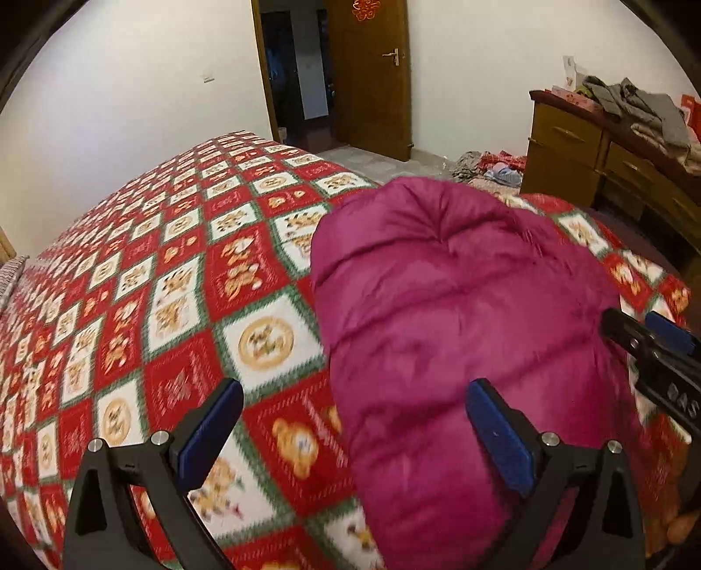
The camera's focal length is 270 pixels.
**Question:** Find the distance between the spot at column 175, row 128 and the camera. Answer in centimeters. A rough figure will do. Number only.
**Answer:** 142

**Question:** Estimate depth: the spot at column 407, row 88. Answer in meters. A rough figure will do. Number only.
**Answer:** 1.58

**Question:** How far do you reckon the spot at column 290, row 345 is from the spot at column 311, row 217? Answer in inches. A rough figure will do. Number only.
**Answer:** 8

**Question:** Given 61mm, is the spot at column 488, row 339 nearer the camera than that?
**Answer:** no

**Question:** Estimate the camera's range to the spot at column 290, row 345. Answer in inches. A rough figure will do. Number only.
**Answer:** 9

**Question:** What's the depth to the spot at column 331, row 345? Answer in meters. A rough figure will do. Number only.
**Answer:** 0.16

